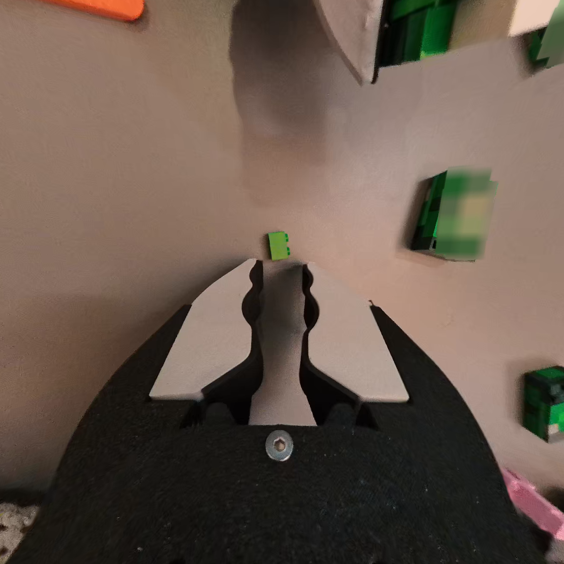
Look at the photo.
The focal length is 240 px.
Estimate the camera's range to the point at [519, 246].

6.6 in

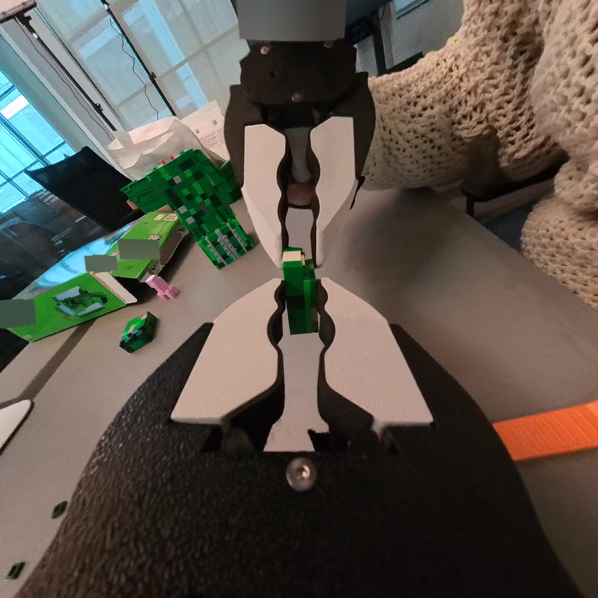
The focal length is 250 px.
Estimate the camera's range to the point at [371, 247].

10.5 in

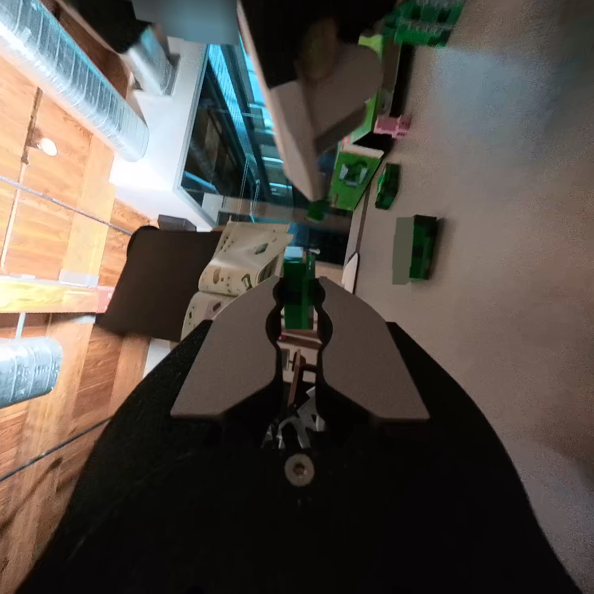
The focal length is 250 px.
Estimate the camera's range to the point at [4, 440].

97.3 in

